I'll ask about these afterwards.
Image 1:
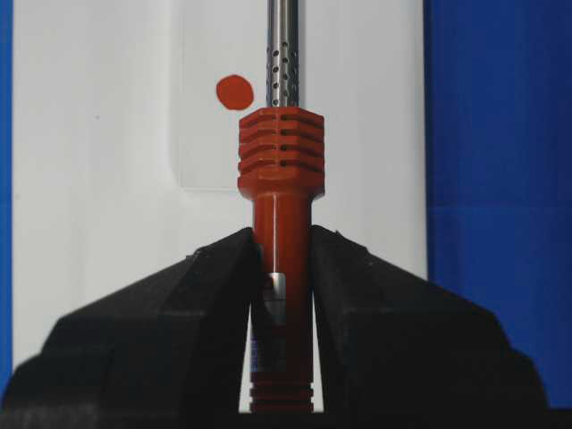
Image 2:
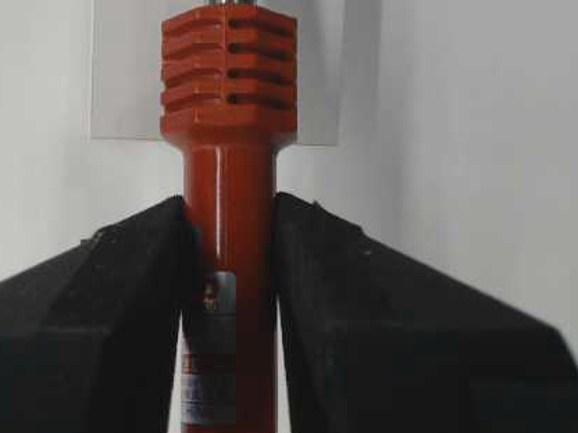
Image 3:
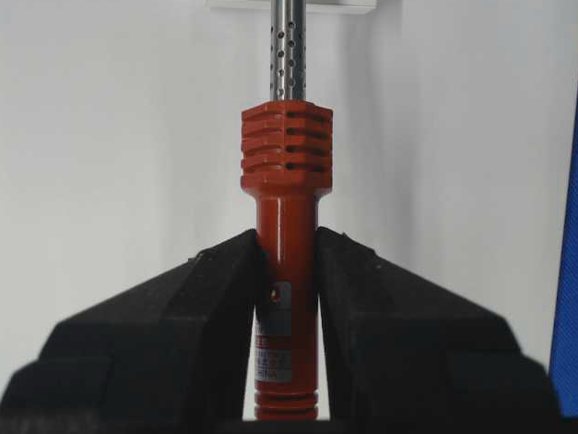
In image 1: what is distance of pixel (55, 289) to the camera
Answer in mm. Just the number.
294

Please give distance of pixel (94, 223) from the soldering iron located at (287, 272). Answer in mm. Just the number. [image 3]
93

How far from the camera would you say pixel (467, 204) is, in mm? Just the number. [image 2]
228

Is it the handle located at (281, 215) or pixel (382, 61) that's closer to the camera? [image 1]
handle located at (281, 215)

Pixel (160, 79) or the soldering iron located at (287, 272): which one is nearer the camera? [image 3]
soldering iron located at (287, 272)

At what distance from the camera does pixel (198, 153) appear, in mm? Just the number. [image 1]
305

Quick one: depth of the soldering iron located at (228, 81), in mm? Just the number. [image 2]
150

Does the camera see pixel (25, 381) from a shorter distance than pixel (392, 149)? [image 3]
yes

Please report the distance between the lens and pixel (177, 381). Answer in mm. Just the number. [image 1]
70

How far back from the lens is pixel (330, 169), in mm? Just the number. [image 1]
324

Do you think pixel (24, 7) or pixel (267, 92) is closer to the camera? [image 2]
pixel (267, 92)

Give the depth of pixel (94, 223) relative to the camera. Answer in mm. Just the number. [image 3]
211

